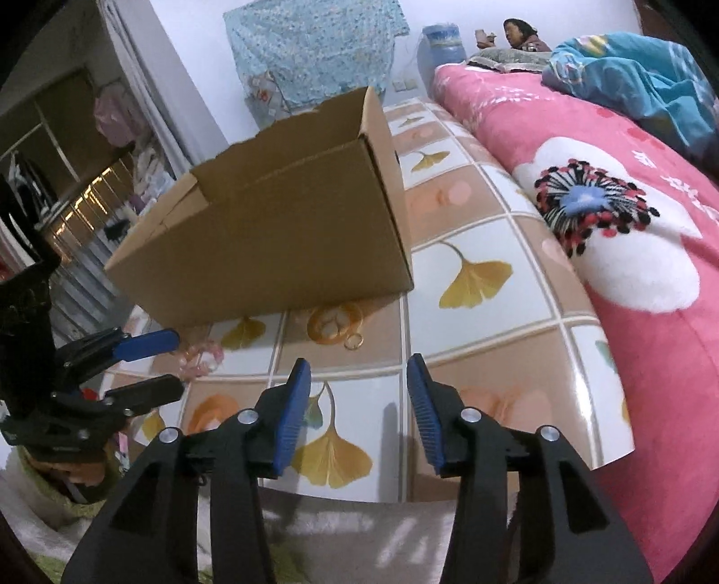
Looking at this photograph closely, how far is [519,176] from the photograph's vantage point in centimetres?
23.9

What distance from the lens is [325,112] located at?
277mm

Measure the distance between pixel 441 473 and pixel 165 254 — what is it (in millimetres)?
218

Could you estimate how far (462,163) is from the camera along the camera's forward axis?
258 millimetres

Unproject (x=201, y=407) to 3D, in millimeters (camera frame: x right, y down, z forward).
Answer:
(-131, 94, 195)

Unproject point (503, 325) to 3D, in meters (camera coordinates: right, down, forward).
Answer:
(0.082, 0.016, 0.139)

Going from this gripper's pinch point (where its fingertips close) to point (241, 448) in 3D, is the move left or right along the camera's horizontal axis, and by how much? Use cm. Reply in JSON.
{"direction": "left", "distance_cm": 3.3}

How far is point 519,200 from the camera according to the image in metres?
0.197

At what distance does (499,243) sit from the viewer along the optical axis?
0.563ft

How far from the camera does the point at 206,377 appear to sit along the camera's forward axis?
21.5cm

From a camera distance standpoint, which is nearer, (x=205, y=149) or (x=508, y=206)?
(x=508, y=206)

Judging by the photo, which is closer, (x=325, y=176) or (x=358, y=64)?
(x=325, y=176)

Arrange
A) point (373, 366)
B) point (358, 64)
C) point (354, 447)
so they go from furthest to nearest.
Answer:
point (358, 64), point (373, 366), point (354, 447)

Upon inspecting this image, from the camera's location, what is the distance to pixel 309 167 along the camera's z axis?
0.402 feet

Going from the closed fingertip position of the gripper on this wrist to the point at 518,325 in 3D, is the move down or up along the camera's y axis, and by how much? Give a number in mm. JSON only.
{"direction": "up", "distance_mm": 21}

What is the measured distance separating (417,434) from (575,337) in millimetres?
100

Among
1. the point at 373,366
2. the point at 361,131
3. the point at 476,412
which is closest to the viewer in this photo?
the point at 476,412

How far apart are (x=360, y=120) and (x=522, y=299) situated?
270 millimetres

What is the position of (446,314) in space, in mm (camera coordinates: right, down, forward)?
(57, 11, 167)

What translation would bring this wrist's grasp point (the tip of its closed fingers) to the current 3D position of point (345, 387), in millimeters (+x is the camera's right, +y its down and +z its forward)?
(-8, 21, 40)

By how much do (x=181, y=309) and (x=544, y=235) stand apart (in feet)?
1.078

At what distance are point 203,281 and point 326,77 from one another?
218.8 cm

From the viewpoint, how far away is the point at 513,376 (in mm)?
120

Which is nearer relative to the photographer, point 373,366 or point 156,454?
point 156,454

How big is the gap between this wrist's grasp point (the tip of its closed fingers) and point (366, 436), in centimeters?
4.6

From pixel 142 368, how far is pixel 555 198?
0.479 meters

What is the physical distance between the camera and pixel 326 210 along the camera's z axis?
0.470ft
